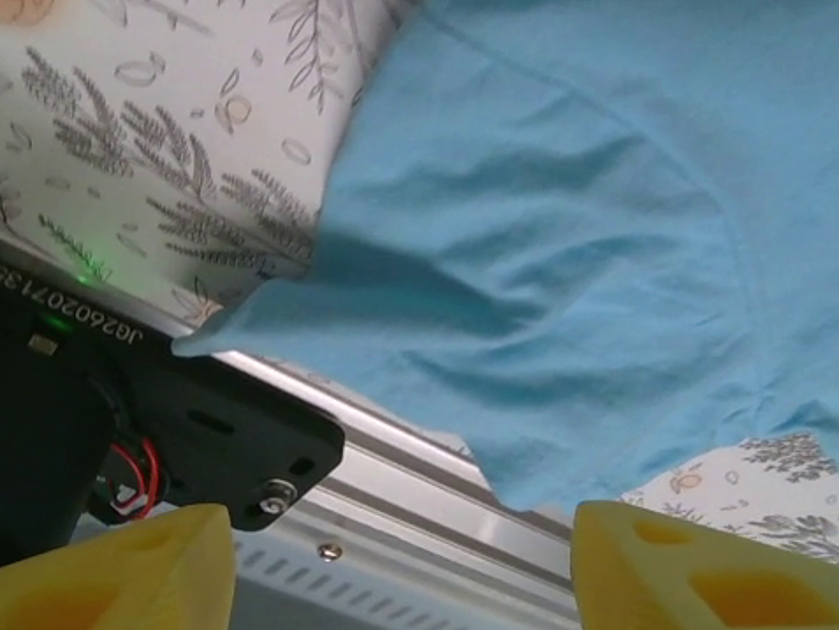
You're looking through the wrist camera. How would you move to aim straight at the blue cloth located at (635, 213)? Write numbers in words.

Right: two inches, then up: zero inches.

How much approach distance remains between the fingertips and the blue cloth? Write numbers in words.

Four inches.

